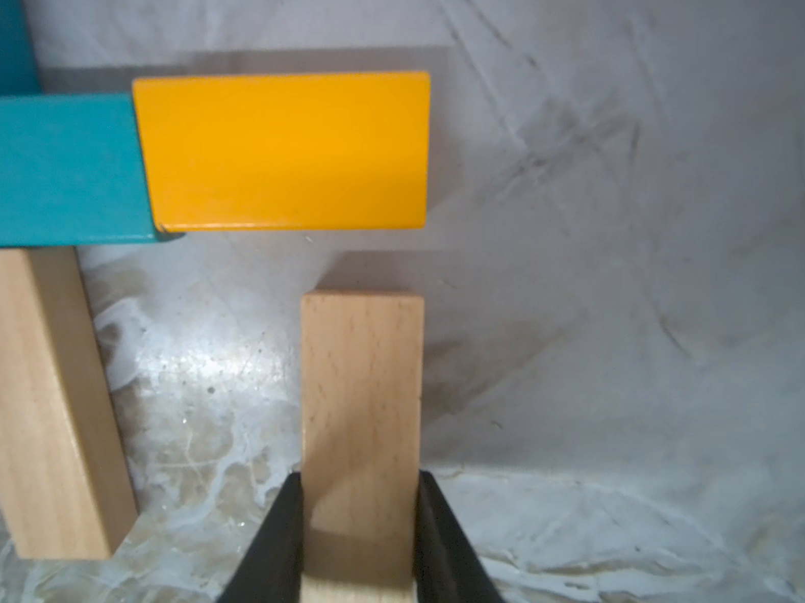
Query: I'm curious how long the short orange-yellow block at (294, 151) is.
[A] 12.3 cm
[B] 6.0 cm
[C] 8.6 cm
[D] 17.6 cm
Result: B
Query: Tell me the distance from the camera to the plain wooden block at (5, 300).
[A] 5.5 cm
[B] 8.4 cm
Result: B
